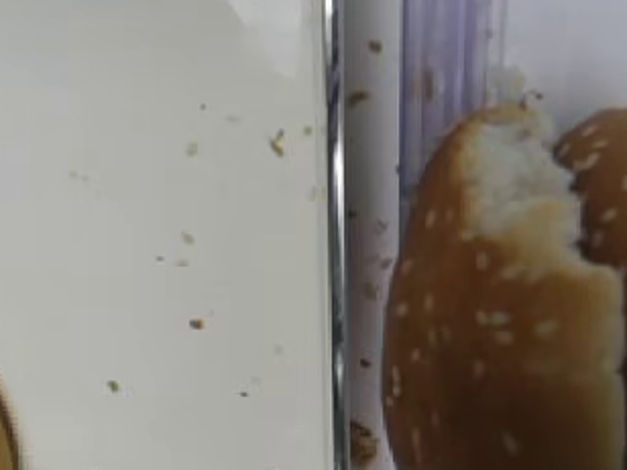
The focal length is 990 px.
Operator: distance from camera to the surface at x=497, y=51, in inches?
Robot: Somewhere near 7.6 in.
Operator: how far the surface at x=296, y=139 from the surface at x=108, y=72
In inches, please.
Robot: Roughly 1.7 in in a straight line.
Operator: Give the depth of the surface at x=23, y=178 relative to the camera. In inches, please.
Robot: Estimated at 9.0 in.
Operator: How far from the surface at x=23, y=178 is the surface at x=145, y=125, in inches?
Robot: Somewhere around 1.3 in.
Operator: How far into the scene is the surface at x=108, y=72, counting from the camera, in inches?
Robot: The camera is 8.4 in from the surface at x=108, y=72.
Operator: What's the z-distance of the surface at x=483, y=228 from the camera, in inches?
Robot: About 5.2 in.
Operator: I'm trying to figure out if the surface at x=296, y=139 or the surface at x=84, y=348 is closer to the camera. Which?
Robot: It's the surface at x=296, y=139.
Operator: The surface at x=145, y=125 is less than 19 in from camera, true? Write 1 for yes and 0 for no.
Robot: 1
